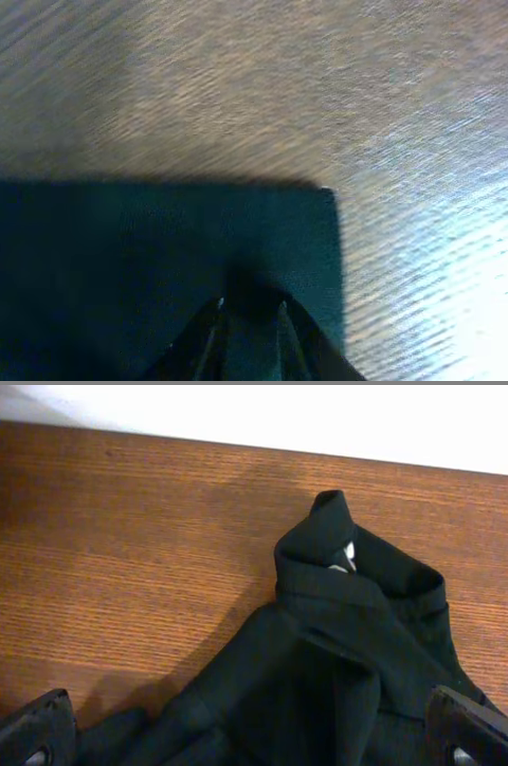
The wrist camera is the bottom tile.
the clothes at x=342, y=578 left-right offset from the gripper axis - 5.1 cm right
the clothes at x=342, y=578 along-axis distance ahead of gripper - 11.3 cm
